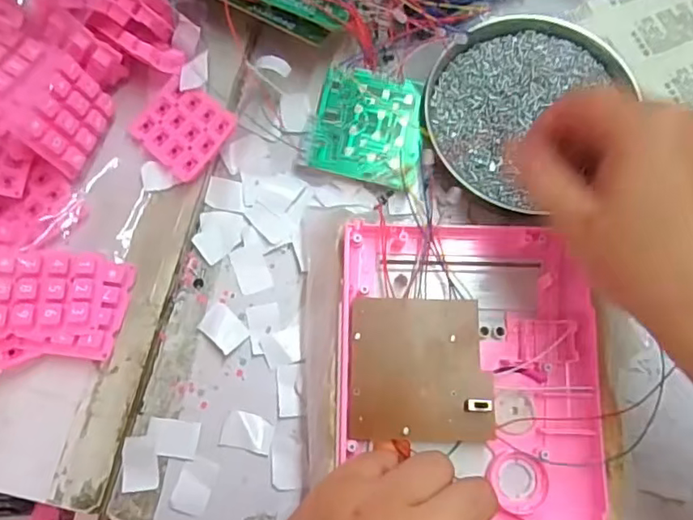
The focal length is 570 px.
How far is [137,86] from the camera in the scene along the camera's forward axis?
37.7cm

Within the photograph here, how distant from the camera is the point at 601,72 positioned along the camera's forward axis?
1.229ft

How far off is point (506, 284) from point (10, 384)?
28.8 centimetres

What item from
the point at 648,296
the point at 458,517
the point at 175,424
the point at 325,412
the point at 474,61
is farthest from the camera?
the point at 474,61

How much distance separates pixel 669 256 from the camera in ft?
0.719

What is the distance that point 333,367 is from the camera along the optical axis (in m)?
0.304

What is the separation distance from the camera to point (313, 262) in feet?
1.101

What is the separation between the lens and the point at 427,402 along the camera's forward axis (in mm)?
298

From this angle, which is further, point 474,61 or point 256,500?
point 474,61

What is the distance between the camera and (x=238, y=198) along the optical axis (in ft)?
1.207

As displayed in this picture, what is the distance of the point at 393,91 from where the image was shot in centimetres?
37.1

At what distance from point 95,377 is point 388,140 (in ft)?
0.739

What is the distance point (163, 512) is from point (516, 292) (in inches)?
9.13

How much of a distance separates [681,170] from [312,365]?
7.88 inches

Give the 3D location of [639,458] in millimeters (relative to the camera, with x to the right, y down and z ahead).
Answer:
(166, 112, 325)

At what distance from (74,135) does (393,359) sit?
0.225 m

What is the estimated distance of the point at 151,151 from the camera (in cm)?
35.9

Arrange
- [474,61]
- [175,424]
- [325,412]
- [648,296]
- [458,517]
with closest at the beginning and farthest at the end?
[648,296]
[458,517]
[325,412]
[175,424]
[474,61]

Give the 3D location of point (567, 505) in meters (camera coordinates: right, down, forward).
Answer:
(0.113, 0.124, 0.291)

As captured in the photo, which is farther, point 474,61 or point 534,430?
point 474,61

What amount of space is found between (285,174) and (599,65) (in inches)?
8.56

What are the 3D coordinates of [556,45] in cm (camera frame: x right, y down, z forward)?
(13.9, -14.2, 37.9)

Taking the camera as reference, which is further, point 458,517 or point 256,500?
point 256,500
